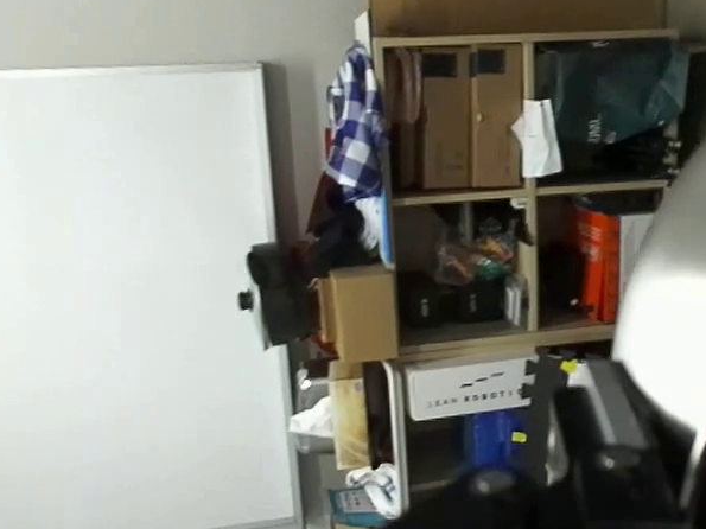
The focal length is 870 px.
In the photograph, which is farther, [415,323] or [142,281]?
[142,281]

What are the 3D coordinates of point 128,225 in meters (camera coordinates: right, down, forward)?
(-0.751, -0.126, 3.095)

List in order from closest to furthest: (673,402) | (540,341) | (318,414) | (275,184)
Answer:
(673,402) < (540,341) < (318,414) < (275,184)

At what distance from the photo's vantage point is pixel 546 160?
7.752 ft

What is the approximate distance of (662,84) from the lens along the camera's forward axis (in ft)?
7.779

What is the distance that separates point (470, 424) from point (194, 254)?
1.206 meters

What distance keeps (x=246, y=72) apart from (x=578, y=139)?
1.193m

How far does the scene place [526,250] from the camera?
2.480 metres

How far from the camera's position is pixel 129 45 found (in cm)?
300.5

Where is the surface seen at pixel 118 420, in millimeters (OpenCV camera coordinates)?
(-836, 567, 3238)

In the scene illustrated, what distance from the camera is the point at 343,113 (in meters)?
2.673

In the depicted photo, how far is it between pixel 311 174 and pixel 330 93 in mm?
384

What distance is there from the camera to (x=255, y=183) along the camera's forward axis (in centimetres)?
310.3

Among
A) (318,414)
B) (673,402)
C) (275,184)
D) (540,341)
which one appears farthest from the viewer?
(275,184)

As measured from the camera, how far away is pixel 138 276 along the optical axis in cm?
313.2

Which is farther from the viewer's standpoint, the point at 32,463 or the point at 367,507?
the point at 32,463

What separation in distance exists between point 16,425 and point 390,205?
64.22 inches

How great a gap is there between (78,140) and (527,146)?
150.8 cm

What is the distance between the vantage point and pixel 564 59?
234.7 centimetres

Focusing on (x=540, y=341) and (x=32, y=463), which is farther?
(x=32, y=463)

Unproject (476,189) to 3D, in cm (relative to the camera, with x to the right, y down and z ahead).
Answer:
(35.9, -21.8, 251.6)

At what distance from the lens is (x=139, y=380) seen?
126.45 inches

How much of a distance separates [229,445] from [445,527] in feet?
10.777
